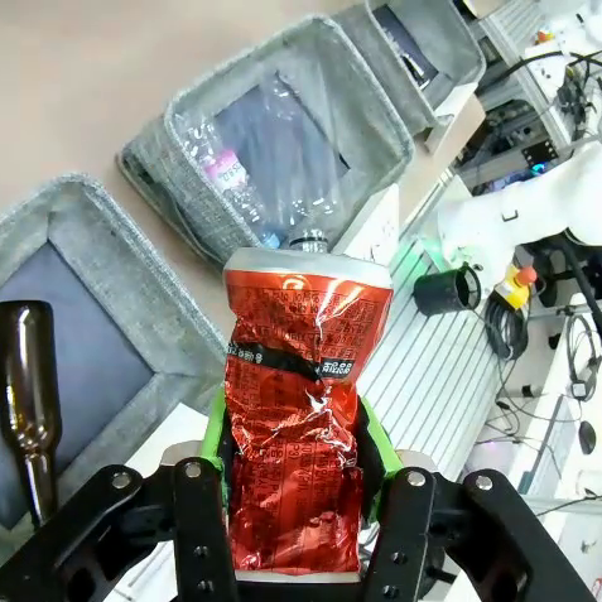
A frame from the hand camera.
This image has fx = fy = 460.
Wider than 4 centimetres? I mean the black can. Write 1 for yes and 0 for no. 1
